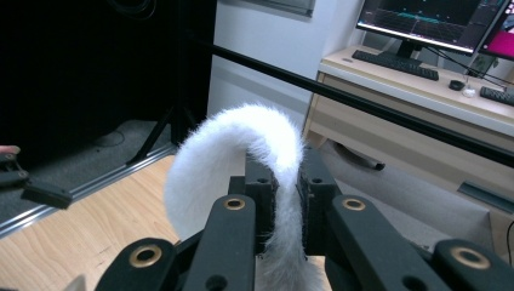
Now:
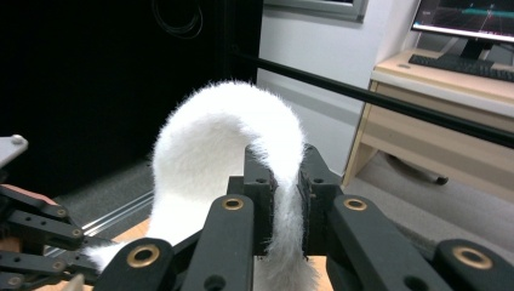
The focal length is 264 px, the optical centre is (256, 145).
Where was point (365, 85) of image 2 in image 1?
[313, 76]
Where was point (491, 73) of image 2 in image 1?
[417, 70]
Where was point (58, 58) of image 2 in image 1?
out of view
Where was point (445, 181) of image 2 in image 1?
[382, 166]
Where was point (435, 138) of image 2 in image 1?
[372, 127]
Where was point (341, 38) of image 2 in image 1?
[292, 30]
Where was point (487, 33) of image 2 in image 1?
[416, 35]
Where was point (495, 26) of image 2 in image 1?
[422, 29]
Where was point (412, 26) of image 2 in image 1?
[357, 23]
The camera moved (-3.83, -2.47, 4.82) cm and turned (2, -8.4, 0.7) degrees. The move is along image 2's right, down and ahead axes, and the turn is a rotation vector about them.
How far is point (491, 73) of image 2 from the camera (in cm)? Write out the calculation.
In image 1: (417, 70)
Lens distortion: small
Corrected for the turn = (417, 70) rotated by (-2, 8.4, -0.7) degrees = (473, 70)
Disparity in x = 473 - 491 = -18 px
Pixels from centre = 473 - 256 = 217 px
Depth = (focal length * move right - pixels from centre * move ahead) / disparity = (264 * (-3.83) - 217 * 4.82) / (-18) = (-1011.12 - 1045.94) / (-18) = -2057.06 / (-18) = 114.3 cm
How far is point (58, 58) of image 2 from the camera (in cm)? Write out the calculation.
In image 1: out of view, so can't triangulate
Depth by eye ~ 102.5 cm
